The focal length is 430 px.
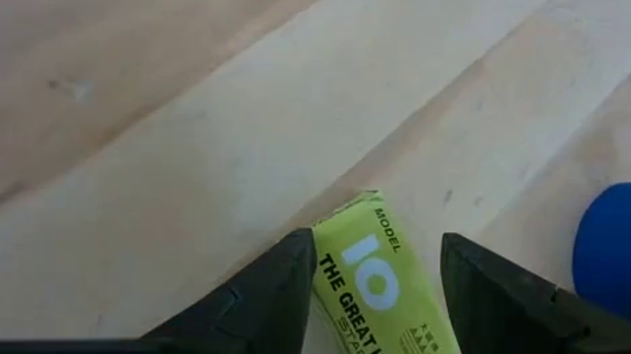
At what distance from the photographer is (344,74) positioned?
0.398 ft

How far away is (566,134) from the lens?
15.3cm

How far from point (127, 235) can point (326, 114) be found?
0.059 m

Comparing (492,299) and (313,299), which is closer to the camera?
(492,299)

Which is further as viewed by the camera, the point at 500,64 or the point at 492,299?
the point at 500,64

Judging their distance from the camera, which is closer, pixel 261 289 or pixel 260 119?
pixel 261 289

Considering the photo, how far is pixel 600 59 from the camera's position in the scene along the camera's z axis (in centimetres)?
15.8

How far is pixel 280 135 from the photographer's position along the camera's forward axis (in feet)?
0.378

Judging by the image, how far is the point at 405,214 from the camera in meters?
0.129

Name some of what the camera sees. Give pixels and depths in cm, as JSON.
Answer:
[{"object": "yellow-green printed box", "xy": [381, 307], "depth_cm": 11.1}]

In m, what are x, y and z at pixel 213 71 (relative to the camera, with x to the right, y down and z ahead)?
(-0.025, -0.026, 0.109)

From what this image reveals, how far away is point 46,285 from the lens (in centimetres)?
9.8

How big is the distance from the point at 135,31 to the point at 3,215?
0.162ft

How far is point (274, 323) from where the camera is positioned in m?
0.073

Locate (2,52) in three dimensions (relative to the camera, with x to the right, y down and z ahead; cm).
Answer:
(-6.6, -2.6, 9.4)

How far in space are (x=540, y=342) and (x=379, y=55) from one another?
8.9 cm

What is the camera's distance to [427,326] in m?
0.113

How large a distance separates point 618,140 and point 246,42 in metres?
0.147
